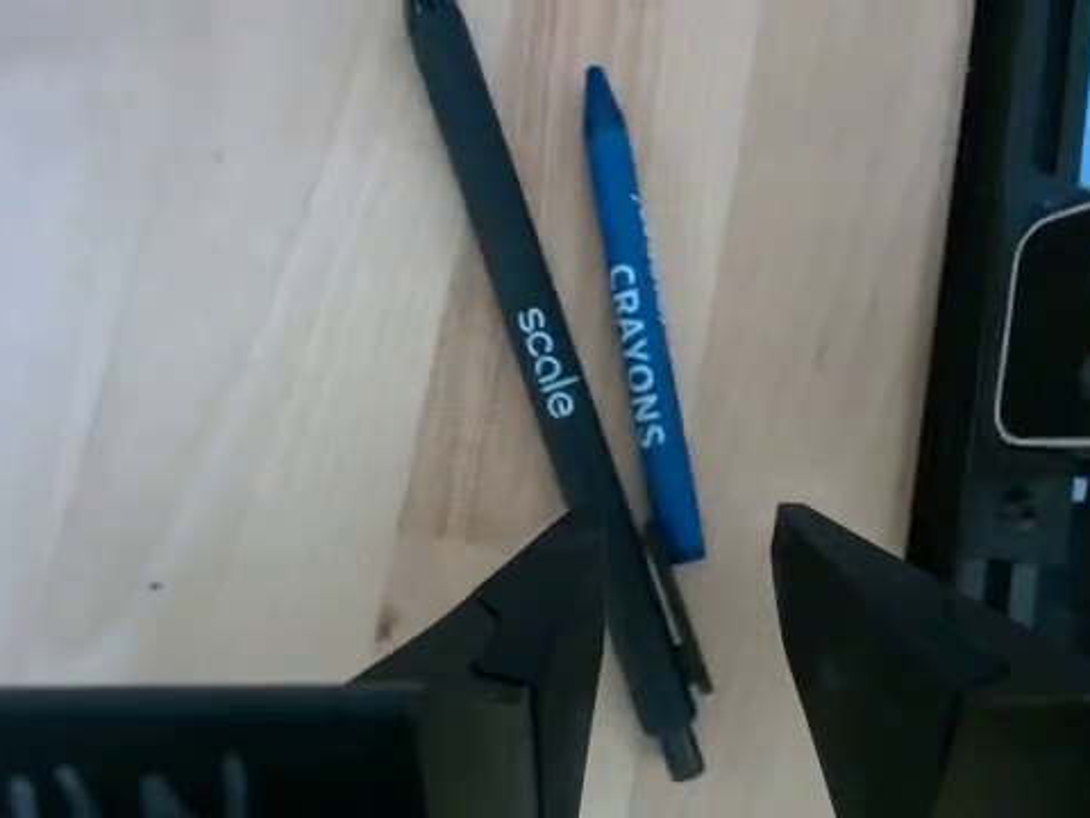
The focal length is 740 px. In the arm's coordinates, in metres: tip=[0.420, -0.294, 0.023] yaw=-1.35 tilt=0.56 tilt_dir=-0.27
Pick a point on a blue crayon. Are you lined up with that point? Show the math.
Blue crayon: pixel (646, 373)
Where the gripper would land: (652, 541)
Error right in the picture ≈ -0.002 m
Error up in the picture ≈ 0.028 m
Picture right, in the arm's axes = (cos(yaw), sin(yaw)) = (cos(-1.35), sin(-1.35)) = (0.219, -0.976)
Picture up, in the arm's axes = (-sin(yaw), cos(yaw)) = (0.976, 0.219)
Move = error right · picture right + error up · picture up = -0.002 · (0.219, -0.976) + 0.028 · (0.976, 0.219) = (0.027, 0.008) m
Goal = tip + move = (0.420, -0.294) + (0.027, 0.008) = (0.447, -0.286) m
Length of the move = √(0.027² + 0.008²) = 0.028 m
Lined up (within 0.02 m)? 0.028 ≥ 0.02, so no
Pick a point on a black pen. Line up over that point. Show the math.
Black pen: pixel (543, 389)
Where the gripper would land: (652, 541)
Error right in the picture ≈ -0.019 m
Error up in the picture ≈ 0.025 m
Picture right, in the arm's axes = (cos(yaw), sin(yaw)) = (cos(-1.35), sin(-1.35)) = (0.219, -0.976)
Picture up, in the arm's axes = (-sin(yaw), cos(yaw)) = (0.976, 0.219)
Move = error right · picture right + error up · picture up = -0.019 · (0.219, -0.976) + 0.025 · (0.976, 0.219) = (0.020, 0.024) m
Goal = tip + move = (0.420, -0.294) + (0.020, 0.024) = (0.440, -0.270) m
Length of the move = √(0.020² + 0.024²) = 0.031 m
Lined up before moving (within 0.02 m)? 0.031 ≥ 0.02, so no
